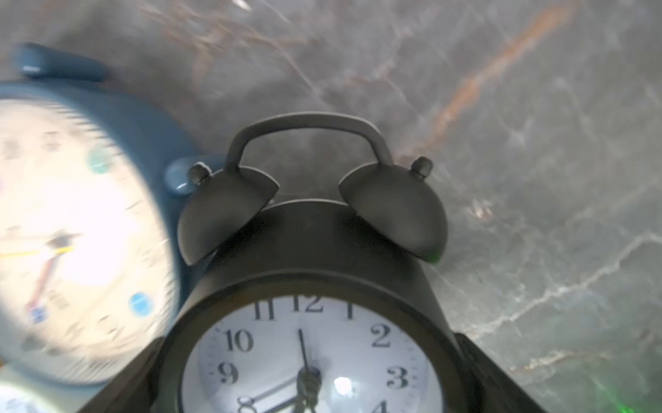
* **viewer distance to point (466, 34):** 11cm
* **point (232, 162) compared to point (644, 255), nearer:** point (232, 162)
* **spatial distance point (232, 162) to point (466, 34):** 9cm
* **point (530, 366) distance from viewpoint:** 14cm
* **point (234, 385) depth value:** 7cm
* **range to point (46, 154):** 10cm
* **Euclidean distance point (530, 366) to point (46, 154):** 22cm
